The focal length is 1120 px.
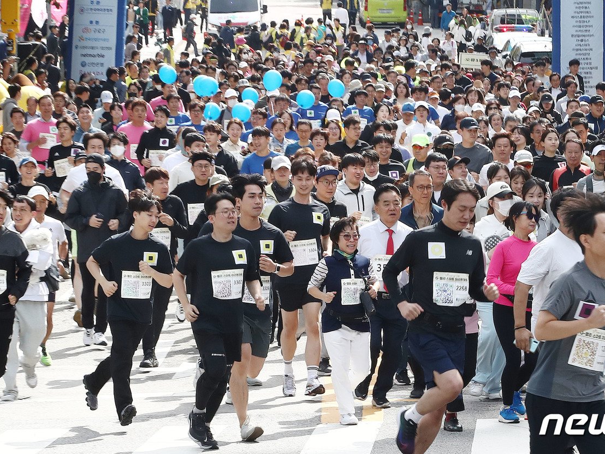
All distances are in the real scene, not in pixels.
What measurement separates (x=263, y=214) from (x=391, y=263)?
4122 mm

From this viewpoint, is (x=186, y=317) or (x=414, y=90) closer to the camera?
(x=186, y=317)

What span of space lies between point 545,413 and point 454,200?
2.03 metres

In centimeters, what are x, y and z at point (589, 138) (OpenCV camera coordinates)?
(414, -127, 1604)

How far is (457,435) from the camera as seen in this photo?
8.38 m

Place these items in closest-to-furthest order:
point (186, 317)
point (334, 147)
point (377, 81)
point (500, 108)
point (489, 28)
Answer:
point (186, 317), point (334, 147), point (500, 108), point (377, 81), point (489, 28)

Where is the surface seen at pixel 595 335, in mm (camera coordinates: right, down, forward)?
(1508, 555, 5723)

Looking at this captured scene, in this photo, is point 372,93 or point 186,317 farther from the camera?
point 372,93

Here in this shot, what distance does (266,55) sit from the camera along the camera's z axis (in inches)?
1449

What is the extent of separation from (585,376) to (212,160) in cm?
706

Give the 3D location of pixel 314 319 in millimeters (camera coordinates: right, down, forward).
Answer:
(110, 827, 9960)

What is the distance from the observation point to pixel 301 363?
1152 cm

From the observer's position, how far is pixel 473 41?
4152cm

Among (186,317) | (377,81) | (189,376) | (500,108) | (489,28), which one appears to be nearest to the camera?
(186,317)

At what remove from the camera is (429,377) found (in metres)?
7.32

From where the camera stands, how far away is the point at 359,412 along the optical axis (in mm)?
9276

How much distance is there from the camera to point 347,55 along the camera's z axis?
103 feet

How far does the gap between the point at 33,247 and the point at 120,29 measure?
14.0 m

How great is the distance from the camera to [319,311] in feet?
33.8

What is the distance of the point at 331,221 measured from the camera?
10.5 metres

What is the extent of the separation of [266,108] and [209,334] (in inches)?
402

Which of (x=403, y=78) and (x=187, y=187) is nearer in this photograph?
(x=187, y=187)

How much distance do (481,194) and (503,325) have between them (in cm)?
345
